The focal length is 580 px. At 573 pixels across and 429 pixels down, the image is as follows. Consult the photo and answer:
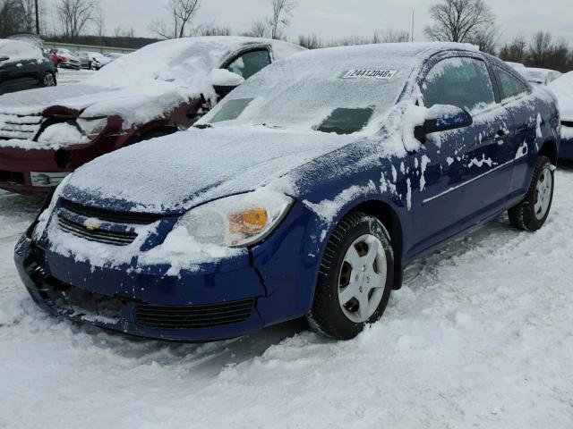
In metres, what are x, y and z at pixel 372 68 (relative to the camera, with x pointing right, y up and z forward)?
(0.54, 0.91, 3.58)

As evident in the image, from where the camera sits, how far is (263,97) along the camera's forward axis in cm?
380

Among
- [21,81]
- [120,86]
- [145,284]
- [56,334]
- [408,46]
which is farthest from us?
[21,81]

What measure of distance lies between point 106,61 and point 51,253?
39.6 meters

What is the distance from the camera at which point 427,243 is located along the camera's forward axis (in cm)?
333

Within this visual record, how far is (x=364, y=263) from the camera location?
282 cm

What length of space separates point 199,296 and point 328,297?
0.61m

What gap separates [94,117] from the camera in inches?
179

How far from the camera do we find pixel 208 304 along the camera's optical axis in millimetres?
2363

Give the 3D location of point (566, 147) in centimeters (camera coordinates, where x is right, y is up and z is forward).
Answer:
(358, 86, 739)

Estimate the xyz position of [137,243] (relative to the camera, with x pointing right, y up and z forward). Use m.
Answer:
(-0.62, -0.12, 2.40)

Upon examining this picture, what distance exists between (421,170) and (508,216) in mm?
2243

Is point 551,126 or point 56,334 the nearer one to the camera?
point 56,334

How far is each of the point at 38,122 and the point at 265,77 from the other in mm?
2007

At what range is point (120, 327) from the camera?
248cm

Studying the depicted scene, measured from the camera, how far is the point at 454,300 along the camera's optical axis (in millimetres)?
3322

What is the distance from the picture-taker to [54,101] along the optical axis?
499cm

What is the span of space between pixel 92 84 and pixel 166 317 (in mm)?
4074

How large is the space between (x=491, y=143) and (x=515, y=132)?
44 cm

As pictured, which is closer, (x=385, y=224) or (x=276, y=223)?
(x=276, y=223)

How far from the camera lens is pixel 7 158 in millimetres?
4613

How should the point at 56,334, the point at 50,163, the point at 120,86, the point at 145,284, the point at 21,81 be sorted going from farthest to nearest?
the point at 21,81, the point at 120,86, the point at 50,163, the point at 56,334, the point at 145,284

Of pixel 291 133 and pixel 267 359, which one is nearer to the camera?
pixel 267 359
